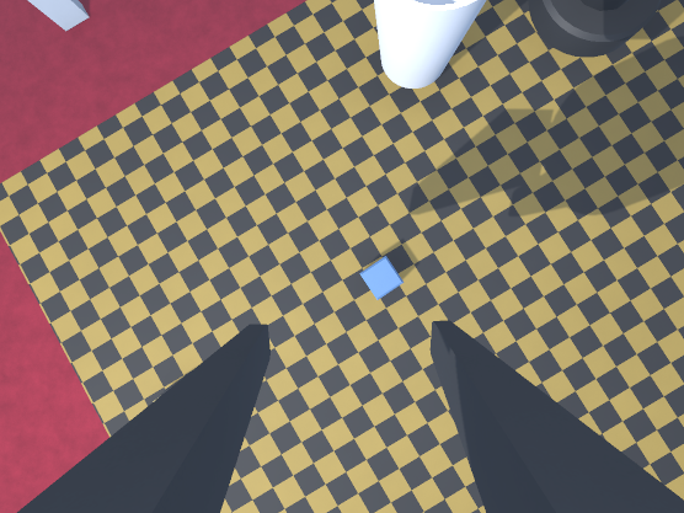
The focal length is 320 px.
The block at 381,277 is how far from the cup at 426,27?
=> about 15.2 cm
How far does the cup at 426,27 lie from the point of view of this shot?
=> about 17.7 cm
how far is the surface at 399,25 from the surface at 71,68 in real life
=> about 153.0 cm
